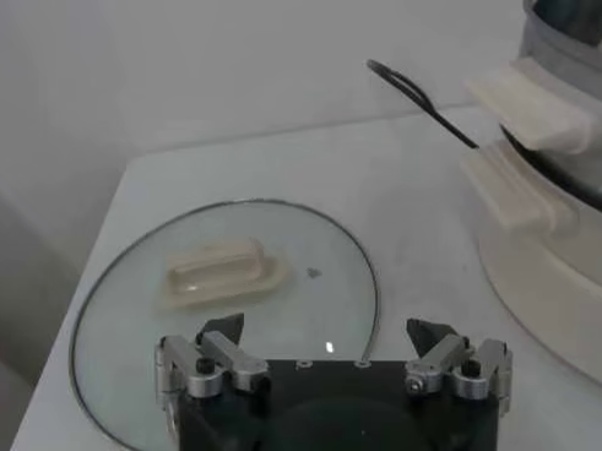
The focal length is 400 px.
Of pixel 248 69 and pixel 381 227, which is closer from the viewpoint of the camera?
pixel 381 227

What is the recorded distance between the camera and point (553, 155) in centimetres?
23.8

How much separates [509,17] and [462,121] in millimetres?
141

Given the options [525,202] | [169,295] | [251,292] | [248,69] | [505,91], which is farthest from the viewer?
[248,69]

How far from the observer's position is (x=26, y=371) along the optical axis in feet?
2.83

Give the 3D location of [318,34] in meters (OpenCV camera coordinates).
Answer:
(0.022, -0.243, 0.514)

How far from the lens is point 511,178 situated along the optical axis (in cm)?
26.5

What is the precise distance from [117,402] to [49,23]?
436 mm

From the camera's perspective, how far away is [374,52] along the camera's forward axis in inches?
21.08

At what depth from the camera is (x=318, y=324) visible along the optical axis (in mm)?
344

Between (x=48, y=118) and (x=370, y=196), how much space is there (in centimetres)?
44.1

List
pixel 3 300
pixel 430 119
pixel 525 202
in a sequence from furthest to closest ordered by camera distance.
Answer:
pixel 3 300 → pixel 430 119 → pixel 525 202

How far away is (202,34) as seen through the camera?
49.9 centimetres

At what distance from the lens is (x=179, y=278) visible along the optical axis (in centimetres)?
34.1

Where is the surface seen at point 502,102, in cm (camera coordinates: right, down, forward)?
(11.1, -6.8, 22.1)

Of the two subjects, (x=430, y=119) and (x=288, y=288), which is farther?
(x=430, y=119)

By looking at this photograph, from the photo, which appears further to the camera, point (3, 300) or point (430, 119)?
point (3, 300)

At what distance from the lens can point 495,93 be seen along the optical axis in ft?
0.74

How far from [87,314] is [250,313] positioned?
0.517ft

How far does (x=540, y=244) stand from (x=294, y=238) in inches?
8.91

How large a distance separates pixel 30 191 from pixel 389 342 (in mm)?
569

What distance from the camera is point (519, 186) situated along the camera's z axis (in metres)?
0.26

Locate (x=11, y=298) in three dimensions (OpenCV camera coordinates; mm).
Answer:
(-525, 132, 730)
